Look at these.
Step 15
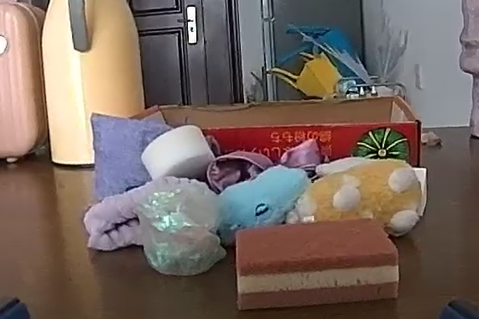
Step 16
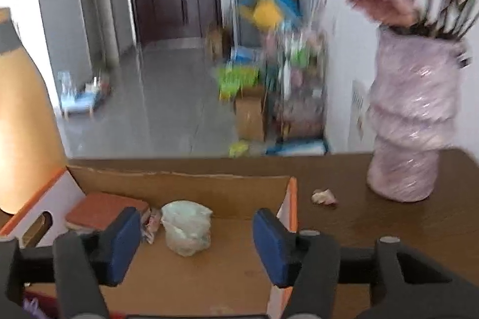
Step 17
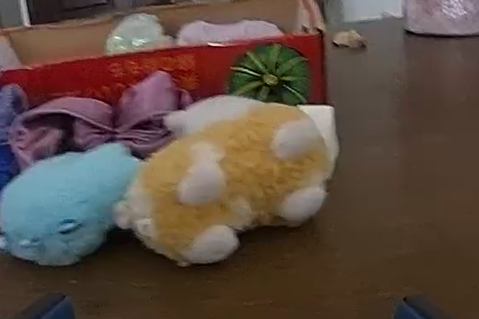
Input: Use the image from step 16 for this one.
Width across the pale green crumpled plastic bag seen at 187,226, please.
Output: 5.7 cm
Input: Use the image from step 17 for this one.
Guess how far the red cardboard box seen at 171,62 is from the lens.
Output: 42.0 cm
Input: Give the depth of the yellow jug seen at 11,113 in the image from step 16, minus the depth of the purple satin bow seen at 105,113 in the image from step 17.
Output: 7.1 cm
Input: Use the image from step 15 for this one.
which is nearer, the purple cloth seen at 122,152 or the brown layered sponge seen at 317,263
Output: The brown layered sponge
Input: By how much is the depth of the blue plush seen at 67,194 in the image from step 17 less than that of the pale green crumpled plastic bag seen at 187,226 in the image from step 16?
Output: 11.9 cm
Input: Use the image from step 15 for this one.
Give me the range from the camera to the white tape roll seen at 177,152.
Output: 53.7 cm
